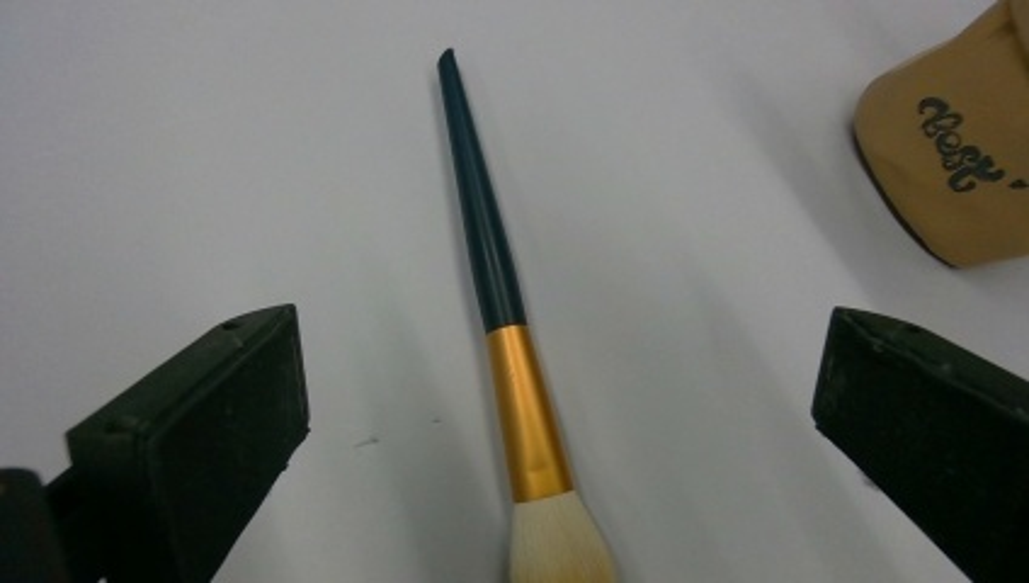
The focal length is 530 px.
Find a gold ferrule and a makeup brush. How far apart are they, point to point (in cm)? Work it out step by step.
Gold ferrule: pixel (537, 465), depth ≈ 13.5 cm
Makeup brush: pixel (559, 550), depth ≈ 12.4 cm
Offset across the image ≈ 1.7 cm
Depth offset = 13.5 - 12.4 = 1.1 cm
Distance = √(offset across the image² + depth offset²) = √(1.7² + 1.1²) = 2.0 cm
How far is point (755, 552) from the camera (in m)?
0.145
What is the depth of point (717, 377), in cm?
16.2
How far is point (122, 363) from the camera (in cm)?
14.2
